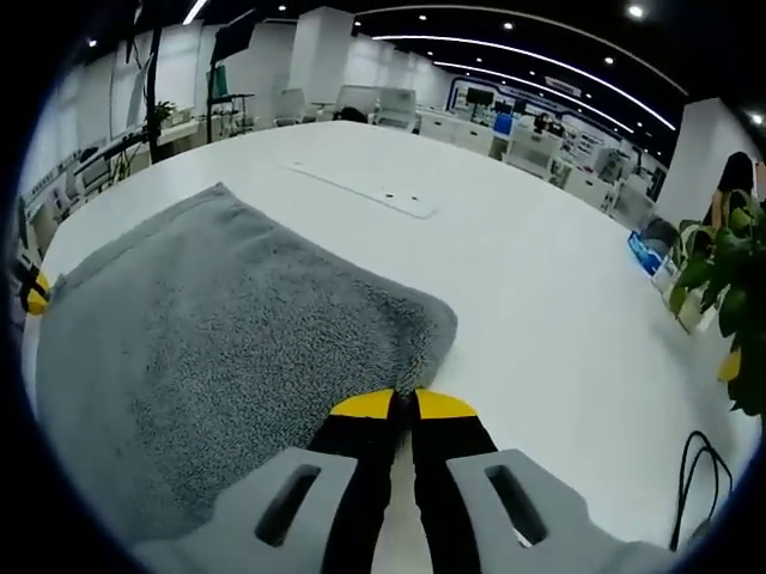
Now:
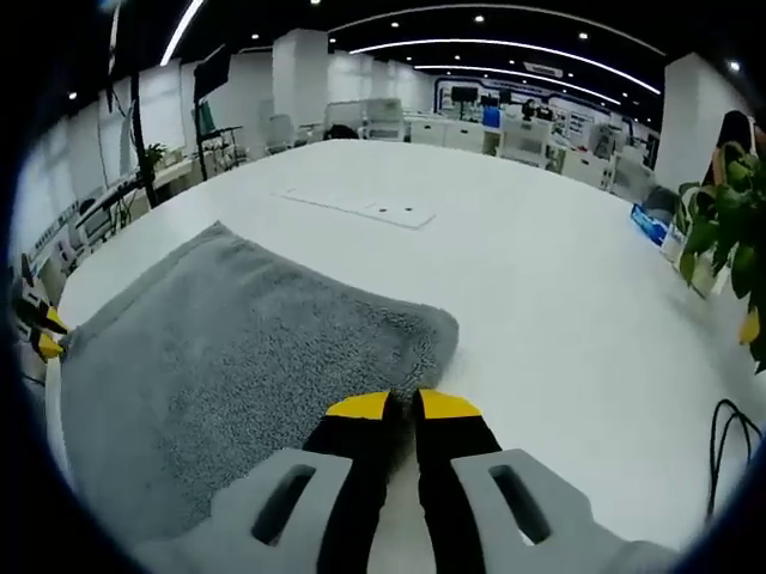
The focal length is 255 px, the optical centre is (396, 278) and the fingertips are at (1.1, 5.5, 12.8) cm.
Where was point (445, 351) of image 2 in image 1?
[442, 348]
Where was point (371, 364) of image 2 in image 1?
[370, 351]
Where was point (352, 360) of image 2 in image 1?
[350, 343]
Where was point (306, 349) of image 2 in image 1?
[302, 325]
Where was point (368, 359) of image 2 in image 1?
[367, 346]
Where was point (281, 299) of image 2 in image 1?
[280, 269]
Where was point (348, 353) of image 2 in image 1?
[346, 334]
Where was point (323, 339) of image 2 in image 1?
[320, 315]
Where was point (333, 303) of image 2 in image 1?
[333, 279]
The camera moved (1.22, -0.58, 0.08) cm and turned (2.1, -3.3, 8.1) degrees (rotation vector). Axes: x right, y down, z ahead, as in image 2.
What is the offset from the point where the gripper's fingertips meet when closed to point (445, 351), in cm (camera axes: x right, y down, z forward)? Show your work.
In image 1: (442, 348)
Lens distortion: small
Corrected for the turn = (442, 348) rotated by (-2.1, 3.3, -8.1) degrees = (468, 351)
Disparity in x = 468 − 445 = 23 px
Pixels from centre = 468 − 396 = 72 px
Depth = (focal length × move right − pixels from centre × move ahead) ÷ disparity = (255 × 1.22 − 72 × 0.08) ÷ 23 = (311.1 − 5.76) ÷ 23 = 305.34 ÷ 23 = 13.3 cm
Right of the camera ≈ 2.7 cm
Down from the camera ≈ 4.0 cm
Offset = (right, down, depth) − fingertips = (2.7, 4.0, 13.3) − (1.1, 5.5, 12.8) = (1.6, -1.5, 0.5) cm
Between the fingers? maybe
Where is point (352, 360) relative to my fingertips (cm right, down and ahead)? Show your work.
In image 1: (350, 343)
Lens distortion: small
Corrected for the turn = (350, 343) rotated by (-2.1, 3.3, -8.1) degrees = (375, 357)
Disparity in x = 375 − 352 = 23 px
Pixels from centre = 375 − 396 = -21 px
Depth = (focal length × move right − pixels from centre × move ahead) ÷ disparity = (255 × 1.22 − (-21) × 0.08) ÷ 23 = (311.1 − (-1.68)) ÷ 23 = 312.78 ÷ 23 = 13.6 cm
Right of the camera ≈ -2.5 cm
Down from the camera ≈ 4.6 cm
Offset = (right, down, depth) − fingertips = (-2.5, 4.6, 13.6) − (1.1, 5.5, 12.8) = (-3.6, -0.9, 0.8) cm
Between the fingers? maybe
